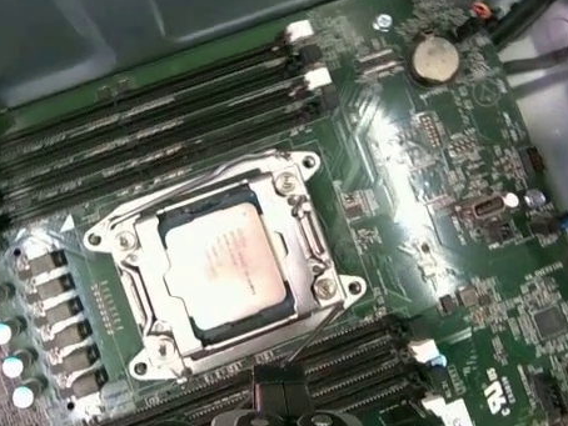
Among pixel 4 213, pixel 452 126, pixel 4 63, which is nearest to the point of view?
pixel 4 63

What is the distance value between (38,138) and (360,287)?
0.486ft

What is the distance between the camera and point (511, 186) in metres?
0.222

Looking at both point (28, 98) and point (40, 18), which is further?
point (28, 98)

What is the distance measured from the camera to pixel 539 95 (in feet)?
0.786

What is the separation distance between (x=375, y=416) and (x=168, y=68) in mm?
168

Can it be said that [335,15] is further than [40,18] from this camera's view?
Yes

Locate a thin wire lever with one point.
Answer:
(317,331)

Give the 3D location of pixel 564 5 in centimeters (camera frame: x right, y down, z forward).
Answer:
(13.7, -10.1, 24.4)

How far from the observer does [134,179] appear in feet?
0.661

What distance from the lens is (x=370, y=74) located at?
215 millimetres

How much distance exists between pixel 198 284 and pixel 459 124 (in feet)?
0.431

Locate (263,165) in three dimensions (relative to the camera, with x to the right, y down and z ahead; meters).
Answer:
(-0.009, -0.020, 0.207)

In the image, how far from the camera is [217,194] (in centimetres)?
20.2

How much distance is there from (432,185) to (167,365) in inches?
5.30

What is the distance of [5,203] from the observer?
19.4 centimetres

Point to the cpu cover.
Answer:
(144, 284)

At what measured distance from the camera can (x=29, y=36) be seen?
154 mm

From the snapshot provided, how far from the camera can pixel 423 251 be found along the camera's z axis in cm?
21.7
